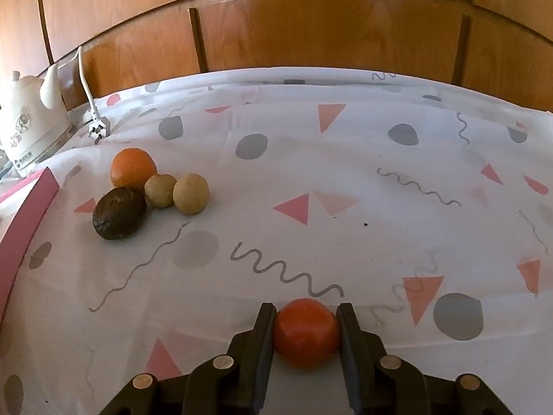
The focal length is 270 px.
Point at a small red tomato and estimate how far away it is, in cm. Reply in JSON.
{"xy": [305, 330], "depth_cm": 9.9}
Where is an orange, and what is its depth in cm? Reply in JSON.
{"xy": [132, 167], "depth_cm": 16.4}
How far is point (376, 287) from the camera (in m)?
0.133
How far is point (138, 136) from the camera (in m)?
0.242
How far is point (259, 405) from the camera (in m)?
0.069
